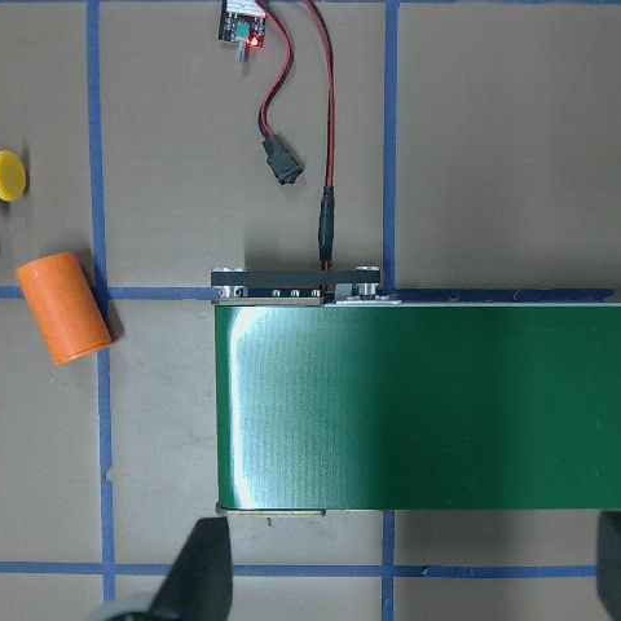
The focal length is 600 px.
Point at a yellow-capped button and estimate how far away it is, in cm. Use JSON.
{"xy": [5, 168], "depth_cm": 46.8}
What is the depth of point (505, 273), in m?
0.50
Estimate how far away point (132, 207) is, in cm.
49.4
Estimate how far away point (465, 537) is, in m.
0.51
